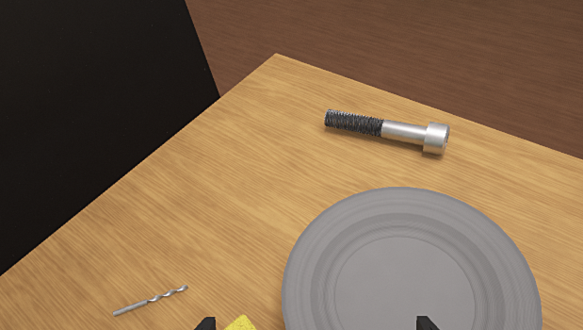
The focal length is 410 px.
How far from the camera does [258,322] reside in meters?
0.33

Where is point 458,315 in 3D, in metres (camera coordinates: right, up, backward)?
(0.124, -0.112, -0.301)

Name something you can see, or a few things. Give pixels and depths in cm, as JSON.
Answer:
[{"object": "bolt", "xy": [392, 129], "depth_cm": 41.2}, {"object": "plate", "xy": [400, 277], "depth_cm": 32.7}]

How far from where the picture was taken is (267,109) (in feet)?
1.64

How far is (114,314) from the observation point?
0.35 m

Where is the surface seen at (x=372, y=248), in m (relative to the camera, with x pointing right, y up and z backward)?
(0.069, -0.071, -0.349)

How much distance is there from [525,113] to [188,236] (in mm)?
1428

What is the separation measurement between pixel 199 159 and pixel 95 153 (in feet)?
0.89

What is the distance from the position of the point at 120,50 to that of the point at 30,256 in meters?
0.33

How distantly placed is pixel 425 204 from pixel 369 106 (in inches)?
6.31

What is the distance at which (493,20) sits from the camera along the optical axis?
1.85 metres

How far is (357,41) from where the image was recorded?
1.91 m

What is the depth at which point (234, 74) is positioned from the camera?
1884 mm

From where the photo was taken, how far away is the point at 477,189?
1.233ft

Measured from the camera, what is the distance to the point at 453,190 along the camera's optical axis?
379 mm
